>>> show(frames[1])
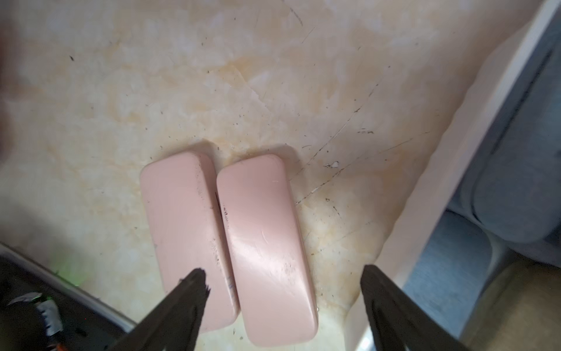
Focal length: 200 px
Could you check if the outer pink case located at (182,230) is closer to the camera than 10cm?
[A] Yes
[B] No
[B] No
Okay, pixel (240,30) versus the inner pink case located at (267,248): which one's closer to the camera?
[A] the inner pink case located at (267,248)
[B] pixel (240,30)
[A] the inner pink case located at (267,248)
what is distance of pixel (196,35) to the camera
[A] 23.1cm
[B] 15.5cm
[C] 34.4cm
[A] 23.1cm
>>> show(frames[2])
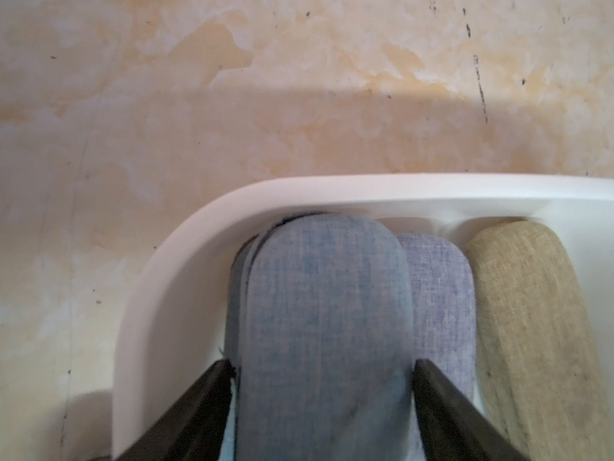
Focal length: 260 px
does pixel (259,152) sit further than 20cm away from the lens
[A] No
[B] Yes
[A] No
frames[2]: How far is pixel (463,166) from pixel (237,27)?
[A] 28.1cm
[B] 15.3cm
[B] 15.3cm
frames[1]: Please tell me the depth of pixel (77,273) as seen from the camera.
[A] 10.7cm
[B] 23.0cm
[B] 23.0cm
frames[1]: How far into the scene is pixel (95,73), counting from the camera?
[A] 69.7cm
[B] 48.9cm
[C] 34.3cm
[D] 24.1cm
[D] 24.1cm
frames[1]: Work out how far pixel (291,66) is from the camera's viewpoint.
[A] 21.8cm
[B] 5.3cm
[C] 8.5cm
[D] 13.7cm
[A] 21.8cm
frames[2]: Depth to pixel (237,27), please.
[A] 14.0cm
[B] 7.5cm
[A] 14.0cm
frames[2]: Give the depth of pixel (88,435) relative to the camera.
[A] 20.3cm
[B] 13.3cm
[B] 13.3cm
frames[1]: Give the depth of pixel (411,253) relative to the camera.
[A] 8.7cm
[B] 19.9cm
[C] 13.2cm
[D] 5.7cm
[C] 13.2cm
